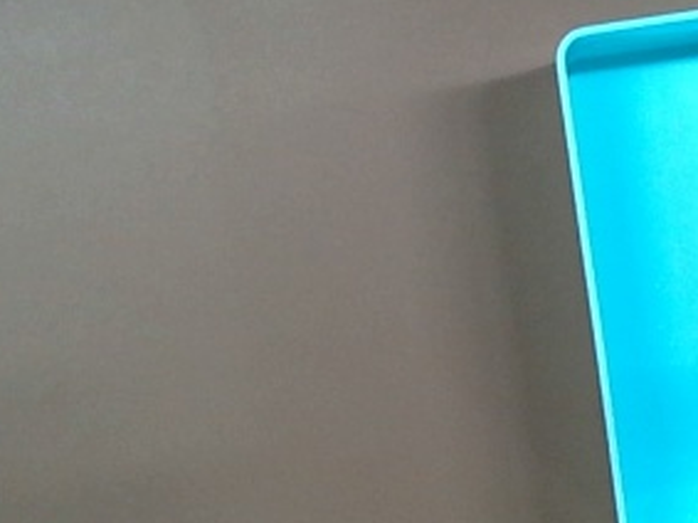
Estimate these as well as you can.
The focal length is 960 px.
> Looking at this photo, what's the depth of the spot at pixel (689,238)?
~55.1 cm
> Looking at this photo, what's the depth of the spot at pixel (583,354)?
~57.1 cm
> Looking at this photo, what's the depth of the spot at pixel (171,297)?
~60.2 cm
